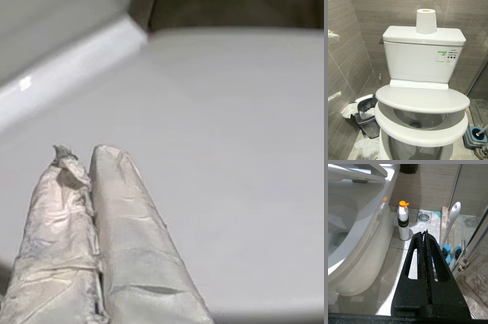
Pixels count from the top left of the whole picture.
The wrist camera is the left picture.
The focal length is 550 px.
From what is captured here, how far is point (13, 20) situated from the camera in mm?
569

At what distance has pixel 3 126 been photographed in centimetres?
62.2

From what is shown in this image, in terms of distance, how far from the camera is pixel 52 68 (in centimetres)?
68.9

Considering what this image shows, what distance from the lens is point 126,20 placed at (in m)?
0.751
